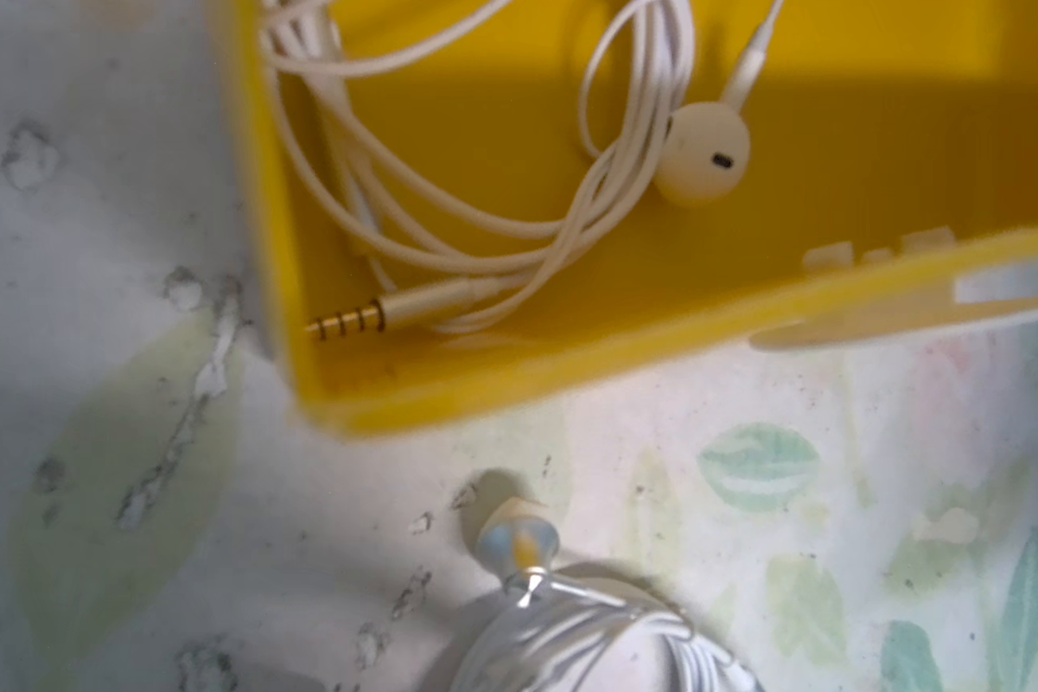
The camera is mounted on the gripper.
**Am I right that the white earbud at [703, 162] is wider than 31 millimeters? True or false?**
false

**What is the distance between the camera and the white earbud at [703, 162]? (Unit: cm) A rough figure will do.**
9 centimeters

